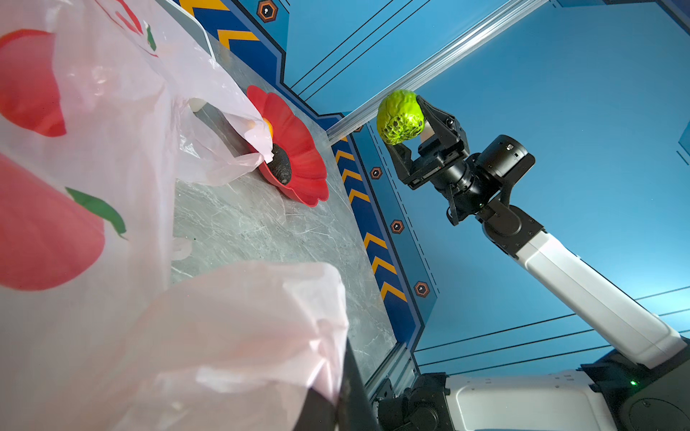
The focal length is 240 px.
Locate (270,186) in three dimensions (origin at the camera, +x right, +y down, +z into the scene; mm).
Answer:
(-126, -48, 470)

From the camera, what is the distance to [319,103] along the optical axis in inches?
32.21

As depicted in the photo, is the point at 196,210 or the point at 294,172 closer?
the point at 196,210

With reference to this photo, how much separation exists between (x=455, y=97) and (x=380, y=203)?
0.39m

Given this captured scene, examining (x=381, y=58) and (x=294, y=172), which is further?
(x=381, y=58)

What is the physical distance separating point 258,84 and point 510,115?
697mm

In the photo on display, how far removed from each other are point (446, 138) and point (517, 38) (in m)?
0.65

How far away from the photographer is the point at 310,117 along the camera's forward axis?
856mm

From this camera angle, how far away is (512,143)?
373 mm

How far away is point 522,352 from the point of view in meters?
0.61

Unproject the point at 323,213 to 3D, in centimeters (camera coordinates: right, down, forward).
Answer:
(-3.2, 0.3, 61.5)

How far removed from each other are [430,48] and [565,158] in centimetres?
47.6

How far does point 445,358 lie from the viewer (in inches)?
27.37

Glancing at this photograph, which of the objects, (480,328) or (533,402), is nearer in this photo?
(533,402)

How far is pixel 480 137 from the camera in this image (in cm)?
72.2

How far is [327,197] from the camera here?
54.7cm

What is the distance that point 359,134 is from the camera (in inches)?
36.39

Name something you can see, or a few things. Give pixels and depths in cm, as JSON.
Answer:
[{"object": "green knobbly fruit", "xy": [399, 116], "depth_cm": 33.6}]
